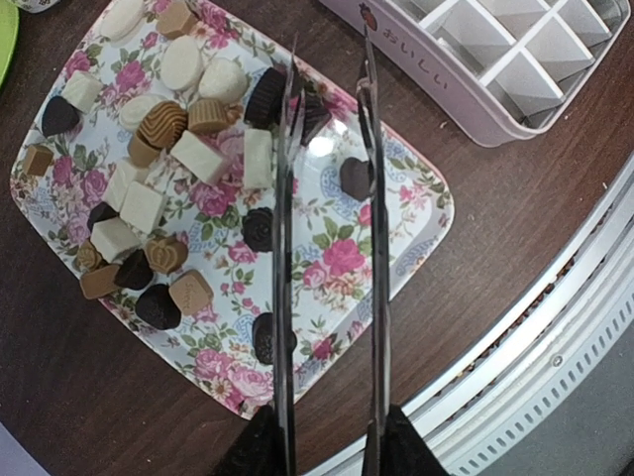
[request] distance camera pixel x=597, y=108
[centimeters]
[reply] 20.0 cm.
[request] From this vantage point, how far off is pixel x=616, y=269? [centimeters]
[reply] 21.9 cm.
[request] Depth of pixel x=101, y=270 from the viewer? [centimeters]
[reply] 19.7 cm.
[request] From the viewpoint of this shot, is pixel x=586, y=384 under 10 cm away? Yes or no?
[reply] No.
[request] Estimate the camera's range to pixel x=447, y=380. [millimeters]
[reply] 235 mm.
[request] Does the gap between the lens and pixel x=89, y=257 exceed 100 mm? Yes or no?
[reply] Yes.
